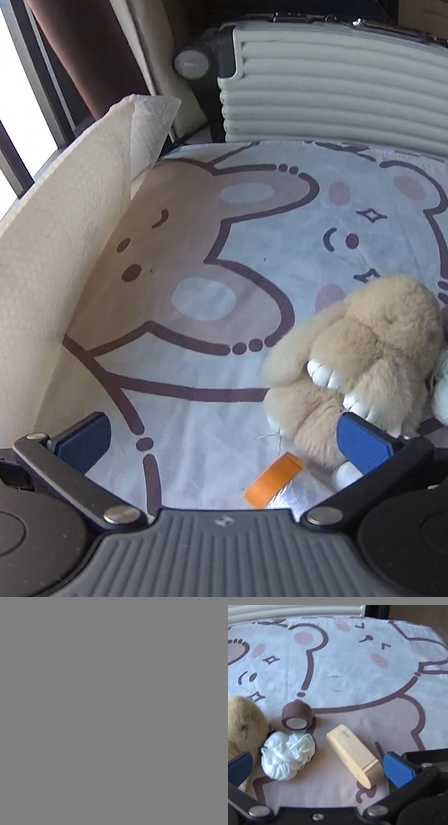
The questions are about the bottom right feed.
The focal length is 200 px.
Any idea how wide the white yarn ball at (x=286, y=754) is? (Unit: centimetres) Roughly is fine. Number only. 7
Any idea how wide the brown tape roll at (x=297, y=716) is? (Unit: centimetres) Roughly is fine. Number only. 5
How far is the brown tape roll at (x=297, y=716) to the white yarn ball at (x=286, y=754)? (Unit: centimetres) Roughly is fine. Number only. 6
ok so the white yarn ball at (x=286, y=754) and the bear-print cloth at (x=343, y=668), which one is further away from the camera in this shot bear-print cloth
